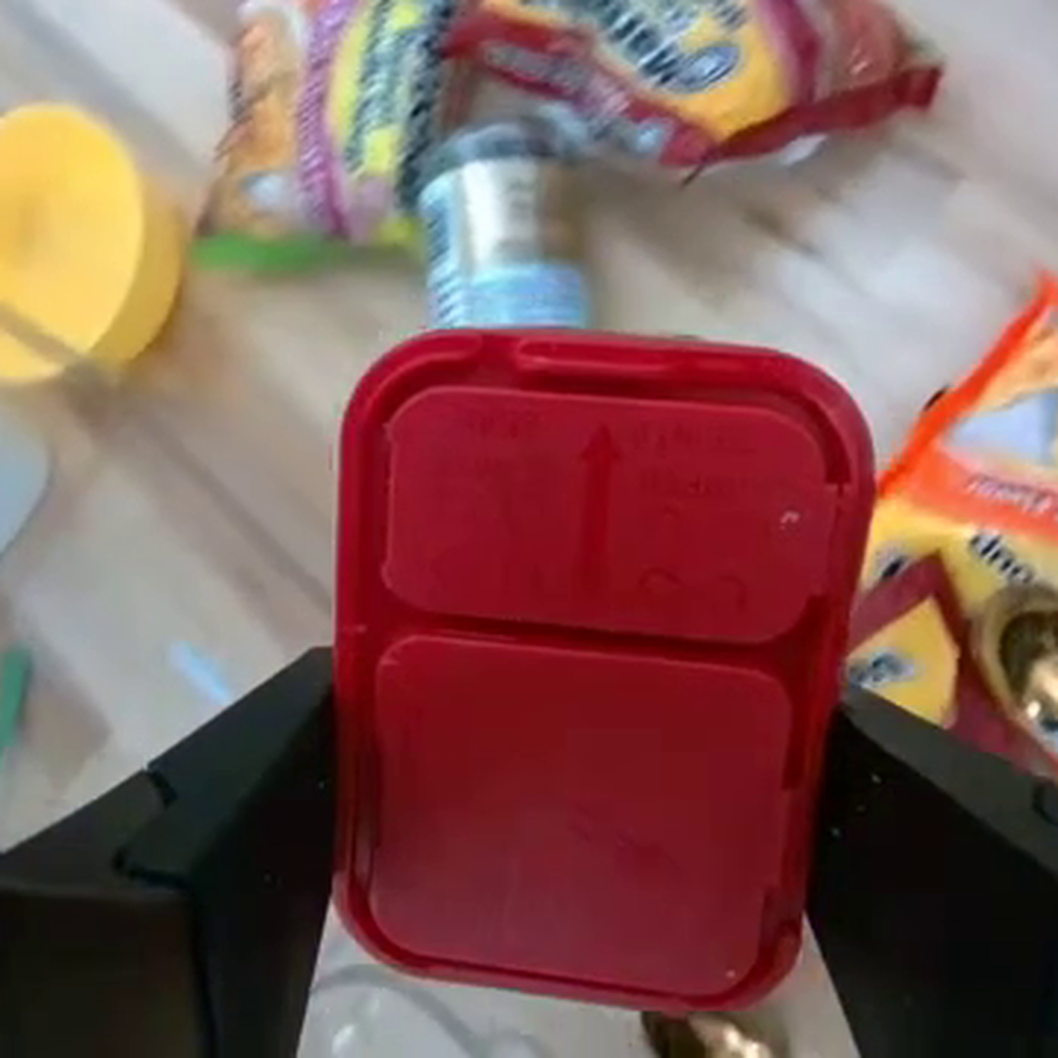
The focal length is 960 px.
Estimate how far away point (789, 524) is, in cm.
8.3
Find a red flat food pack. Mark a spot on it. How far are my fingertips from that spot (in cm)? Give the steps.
Where the fingertips would meet: pixel (565, 695), depth ≈ 10.9 cm
Red flat food pack: pixel (592, 662), depth ≈ 8.8 cm
Forward = object depth − fingertip depth = 8.8 − 10.9 = -2.1 cm
Right of the fingertips ≈ 0.0 cm
Down from the fingertips ≈ -0.7 cm
Distance = √(forward² + right² + down²) = √((-2.1)² + 0.0² + (-0.7)²) = 2.2 cm
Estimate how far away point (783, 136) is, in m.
0.299
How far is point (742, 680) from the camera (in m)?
0.086
